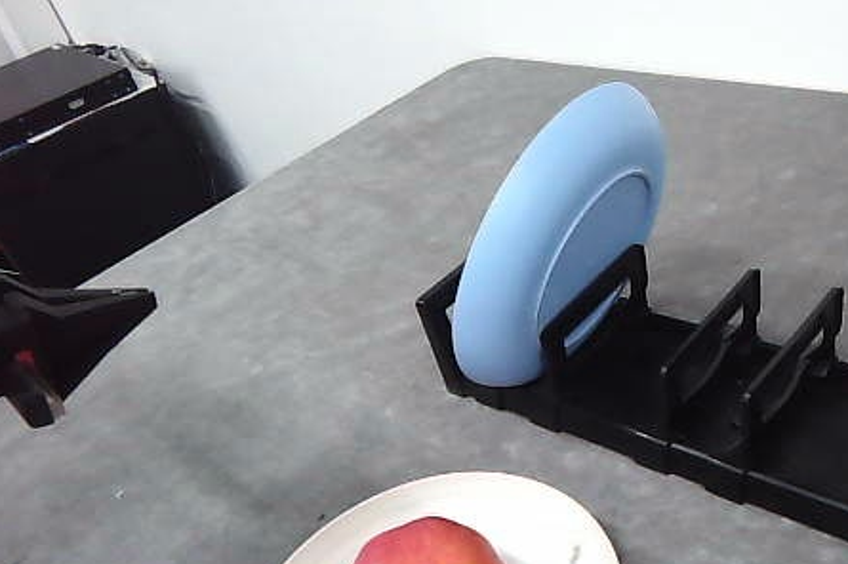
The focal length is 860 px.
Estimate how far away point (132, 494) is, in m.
0.592
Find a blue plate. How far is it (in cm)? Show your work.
Pixel: (578, 199)
Edge pixels: (457, 356), (652, 109)
Size in the image = √((652 − 457)² + (356 − 109)²) = 315 px
Real size ≈ 18.1 cm
Depth = focal length × real size / size in the image = 860 × 18.1 / 315 = 49.4 cm
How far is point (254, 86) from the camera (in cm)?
152.8
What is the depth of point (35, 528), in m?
0.584
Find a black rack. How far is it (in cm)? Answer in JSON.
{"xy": [824, 441], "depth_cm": 48.9}
